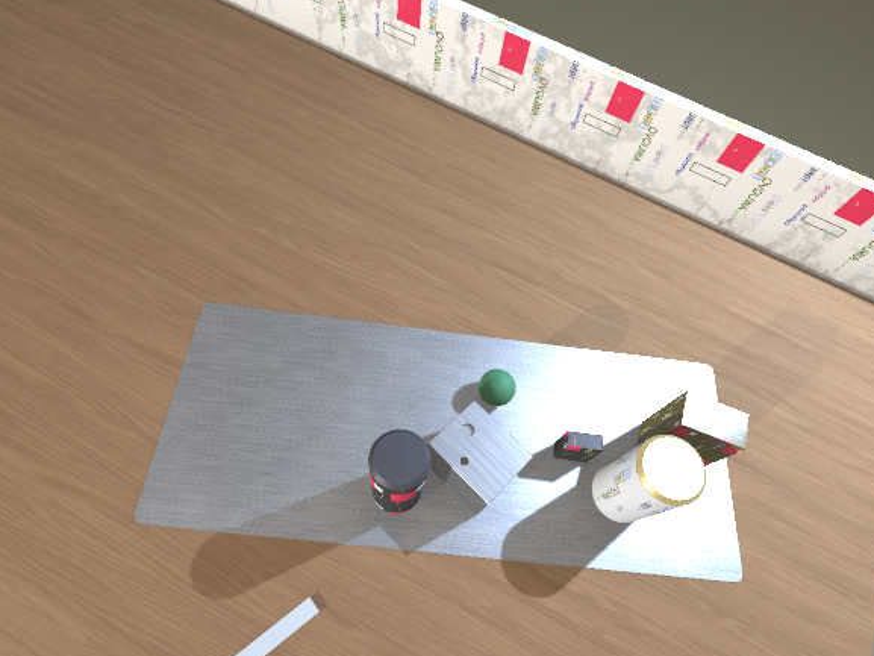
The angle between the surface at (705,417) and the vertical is 90 deg.
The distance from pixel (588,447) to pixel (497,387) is 12 cm.
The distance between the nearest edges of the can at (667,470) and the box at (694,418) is 2 cm.
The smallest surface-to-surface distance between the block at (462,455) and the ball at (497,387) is 3 cm.
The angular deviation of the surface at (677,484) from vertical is 90 deg.
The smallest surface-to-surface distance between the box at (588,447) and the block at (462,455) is 5 cm.
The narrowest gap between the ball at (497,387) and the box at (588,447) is 7 cm.
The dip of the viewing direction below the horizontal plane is 61 deg.
